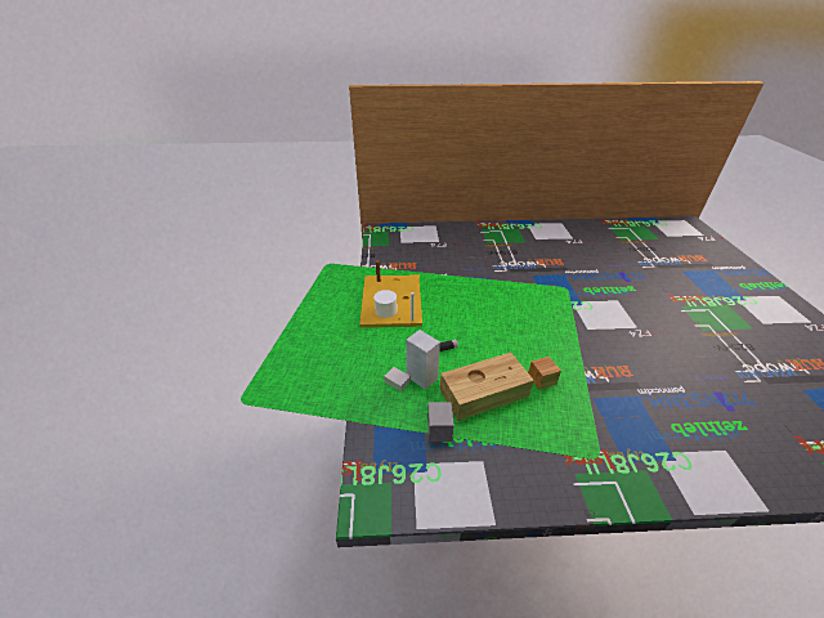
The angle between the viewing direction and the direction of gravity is 51 deg.
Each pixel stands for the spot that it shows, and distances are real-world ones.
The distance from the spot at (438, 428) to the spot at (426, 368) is 106 millimetres.
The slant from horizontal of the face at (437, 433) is 90 deg.
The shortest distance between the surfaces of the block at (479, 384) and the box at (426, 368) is 17 millimetres.
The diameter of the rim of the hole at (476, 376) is 29 millimetres.
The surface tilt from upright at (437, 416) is 90 deg.
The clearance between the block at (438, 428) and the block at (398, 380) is 70 millimetres.
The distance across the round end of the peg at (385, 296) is 46 millimetres.
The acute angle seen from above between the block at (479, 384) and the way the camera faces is 69 deg.
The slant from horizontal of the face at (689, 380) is 0 deg.
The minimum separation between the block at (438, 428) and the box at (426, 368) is 59 millimetres.
